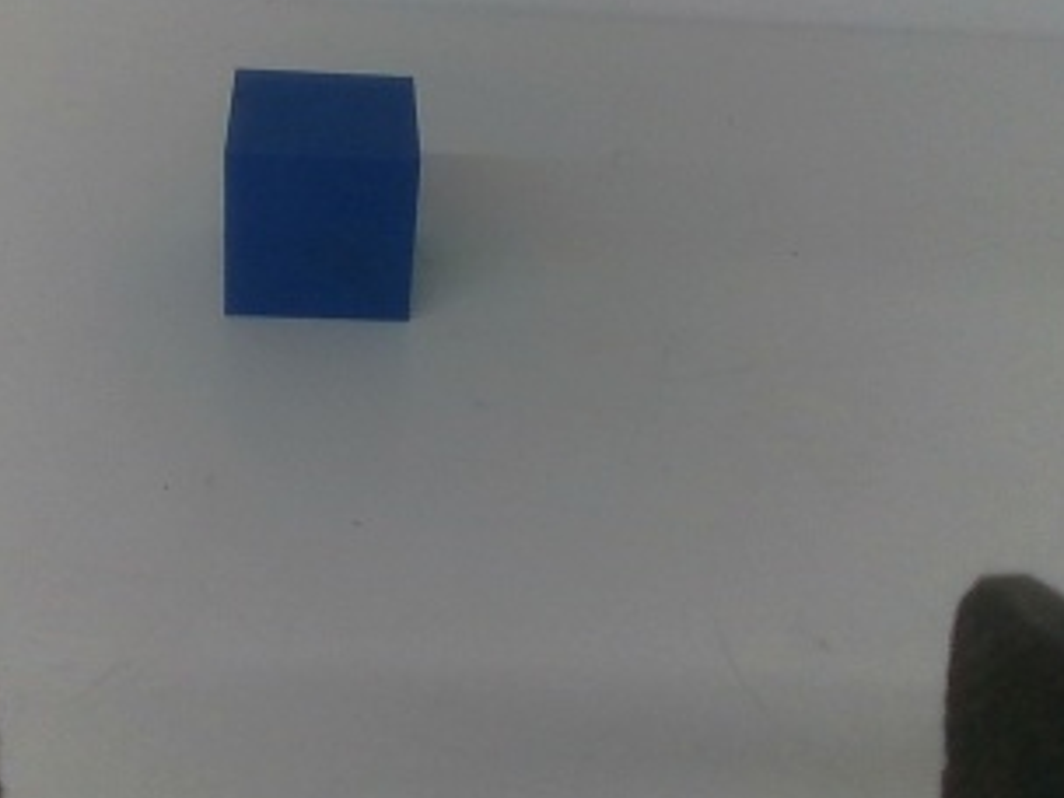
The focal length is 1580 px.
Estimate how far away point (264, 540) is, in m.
0.360
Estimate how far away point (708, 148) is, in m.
0.546
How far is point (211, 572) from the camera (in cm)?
35.0
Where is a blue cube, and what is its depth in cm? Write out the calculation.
Pixel: (320, 145)
Edges: (317, 317), (324, 76)
Size in the image = √((324 - 317)² + (317 - 76)²) = 241 px
Real size ≈ 6.8 cm
Depth = focal length × real size / size in the image = 1580 × 6.8 / 241 = 44.6 cm
